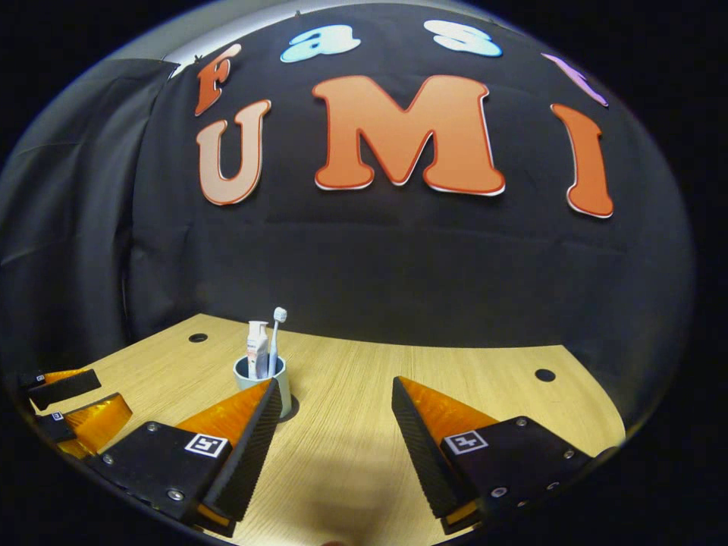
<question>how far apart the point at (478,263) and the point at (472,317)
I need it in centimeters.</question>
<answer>It's about 13.3 cm.</answer>
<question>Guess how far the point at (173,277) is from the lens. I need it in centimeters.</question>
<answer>About 59.4 cm.</answer>
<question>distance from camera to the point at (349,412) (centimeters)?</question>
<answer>Its depth is about 32.2 cm.</answer>
